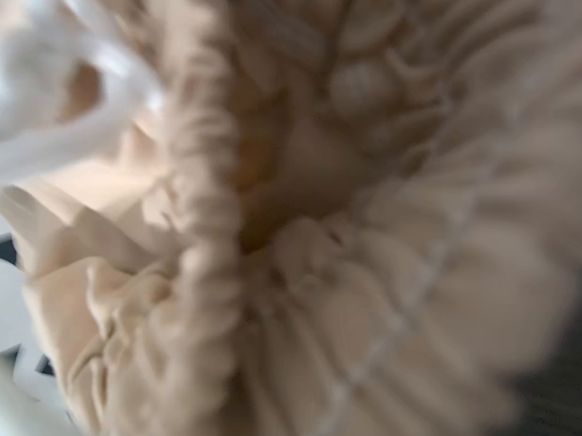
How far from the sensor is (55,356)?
0.334ft

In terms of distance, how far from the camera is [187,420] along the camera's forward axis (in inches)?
2.69

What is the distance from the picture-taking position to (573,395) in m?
0.07

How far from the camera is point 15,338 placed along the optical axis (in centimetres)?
53.0
